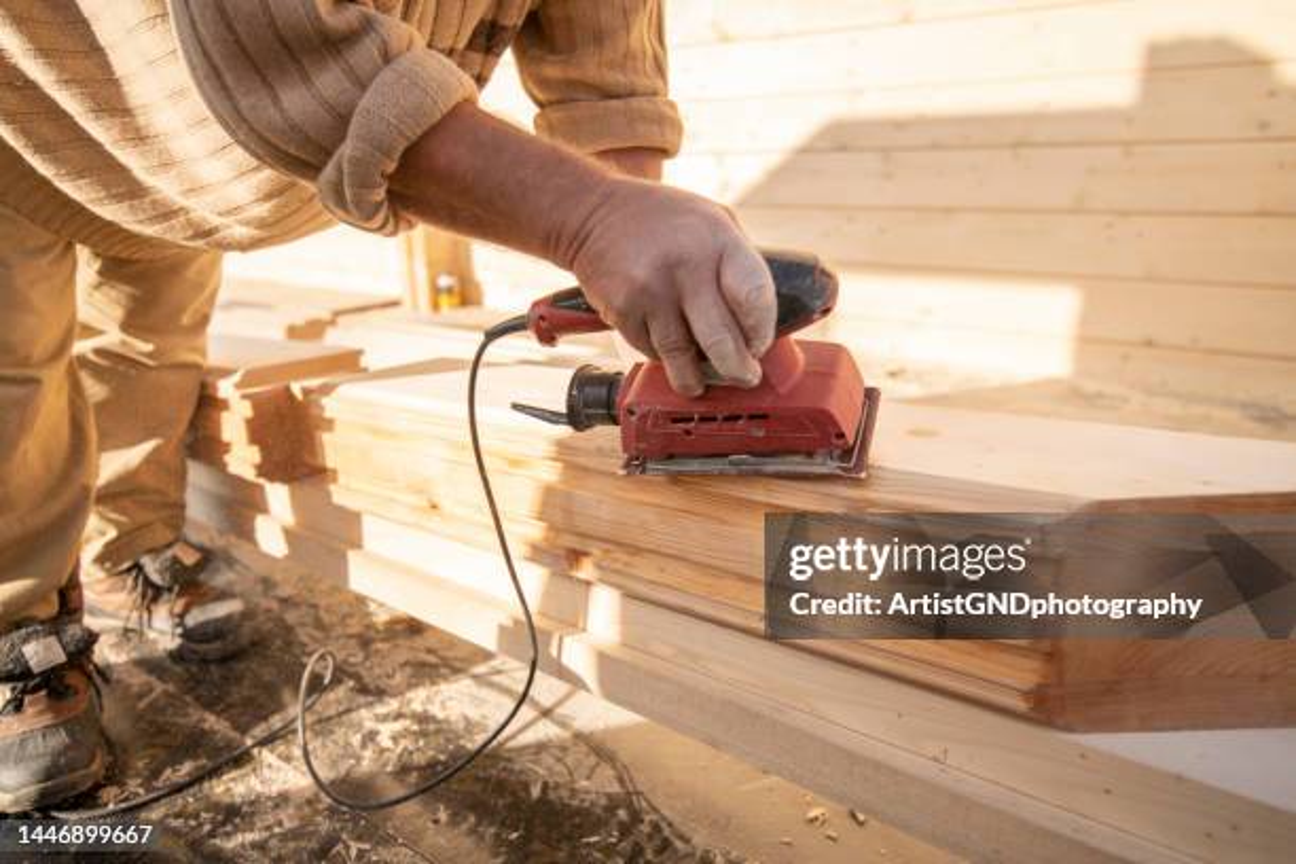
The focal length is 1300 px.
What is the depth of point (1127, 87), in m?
2.17
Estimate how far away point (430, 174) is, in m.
1.01
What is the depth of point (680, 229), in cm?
98.0
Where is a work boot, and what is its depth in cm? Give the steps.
Pixel: (170, 602)
Opposite edges: (83, 583), (242, 621)
Span in pixels = √((242 - 83)² + (621 - 583)²) = 163 px
True span ≈ 20.9 cm
Depth = focal length · true span / span in pixels = 1300 · 20.9 / 163 = 166.7 cm
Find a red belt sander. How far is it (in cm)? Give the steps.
Pixel: (729, 418)
Opposite edges: (513, 405), (877, 401)
Span in pixels = √((877 - 513)² + (405 - 401)²) = 364 px
True span ≈ 30.8 cm
Depth = focal length · true span / span in pixels = 1300 · 30.8 / 364 = 110.0 cm
